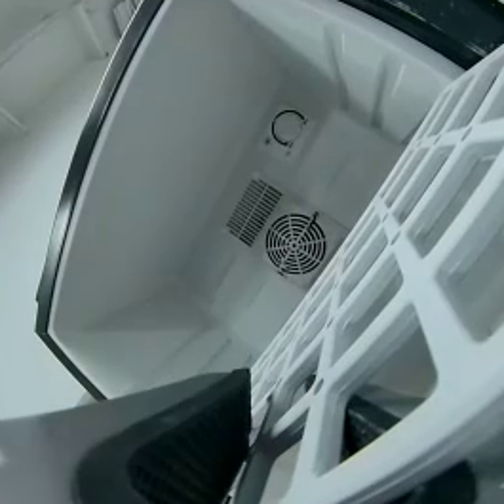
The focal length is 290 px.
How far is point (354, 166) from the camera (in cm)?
33.2
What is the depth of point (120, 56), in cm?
17.0
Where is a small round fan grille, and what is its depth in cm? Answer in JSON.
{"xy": [297, 246], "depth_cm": 36.1}
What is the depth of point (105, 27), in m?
1.540
